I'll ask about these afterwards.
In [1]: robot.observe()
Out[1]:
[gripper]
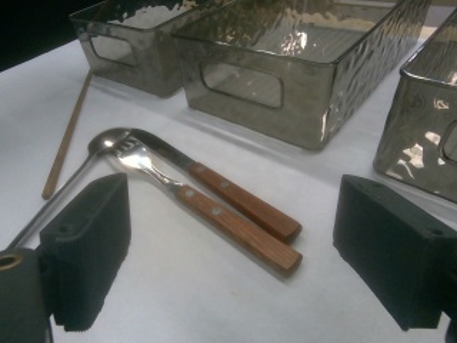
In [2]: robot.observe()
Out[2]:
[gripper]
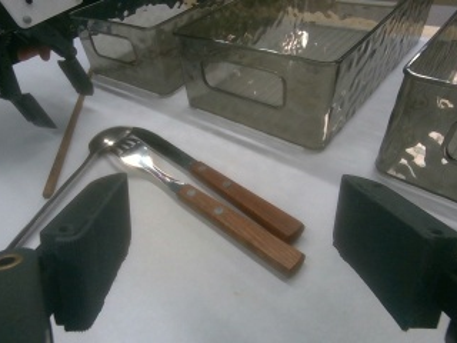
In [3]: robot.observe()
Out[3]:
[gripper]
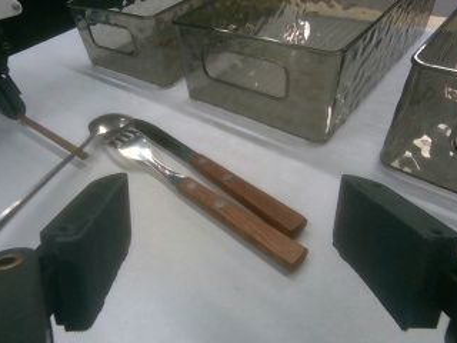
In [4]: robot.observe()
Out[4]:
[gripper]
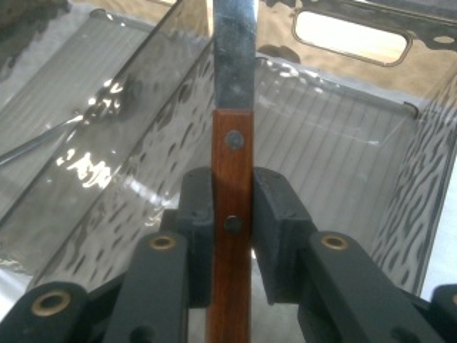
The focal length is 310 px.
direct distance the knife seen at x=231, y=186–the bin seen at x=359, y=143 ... 20.5 centimeters
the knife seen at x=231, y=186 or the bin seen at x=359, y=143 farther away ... The bin
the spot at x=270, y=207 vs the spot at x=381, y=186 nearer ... The spot at x=270, y=207
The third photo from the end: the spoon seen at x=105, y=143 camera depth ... 28.7 centimeters
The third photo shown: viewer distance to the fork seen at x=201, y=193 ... 21.2 centimeters
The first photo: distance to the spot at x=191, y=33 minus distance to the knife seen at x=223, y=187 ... 7.3 centimeters
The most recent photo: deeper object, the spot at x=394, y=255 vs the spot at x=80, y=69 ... The spot at x=80, y=69
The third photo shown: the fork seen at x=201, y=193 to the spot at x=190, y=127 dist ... 9.1 centimeters
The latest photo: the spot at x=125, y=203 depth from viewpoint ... 18.6 centimeters
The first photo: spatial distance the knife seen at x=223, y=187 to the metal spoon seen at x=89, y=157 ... 13.8 centimeters
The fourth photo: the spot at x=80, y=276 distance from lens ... 16.9 centimeters
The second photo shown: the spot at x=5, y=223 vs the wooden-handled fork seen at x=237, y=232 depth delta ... 3.2 centimeters
